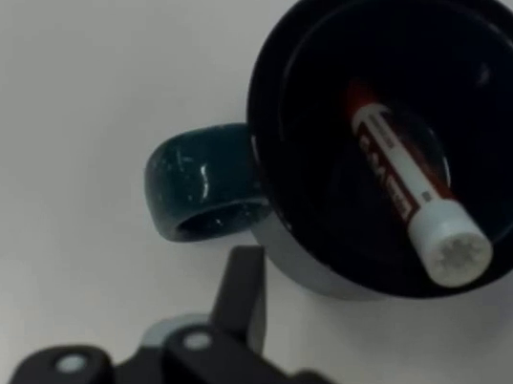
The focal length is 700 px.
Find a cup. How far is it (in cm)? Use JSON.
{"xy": [405, 30], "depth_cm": 23.4}
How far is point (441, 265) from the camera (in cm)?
19.1
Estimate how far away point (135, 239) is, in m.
0.279
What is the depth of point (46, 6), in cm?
29.2
